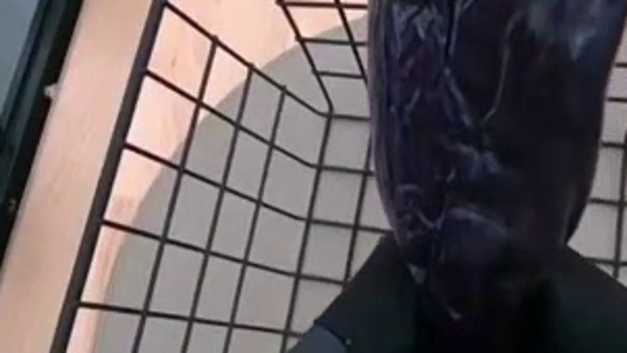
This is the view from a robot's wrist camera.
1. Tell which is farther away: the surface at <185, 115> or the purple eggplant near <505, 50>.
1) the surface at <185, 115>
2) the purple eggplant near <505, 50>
1
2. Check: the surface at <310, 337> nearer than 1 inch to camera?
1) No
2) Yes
1
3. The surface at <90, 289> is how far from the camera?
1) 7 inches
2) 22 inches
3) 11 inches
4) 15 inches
4
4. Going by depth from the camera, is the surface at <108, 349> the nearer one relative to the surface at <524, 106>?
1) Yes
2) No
2
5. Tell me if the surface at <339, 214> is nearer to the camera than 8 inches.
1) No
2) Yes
1
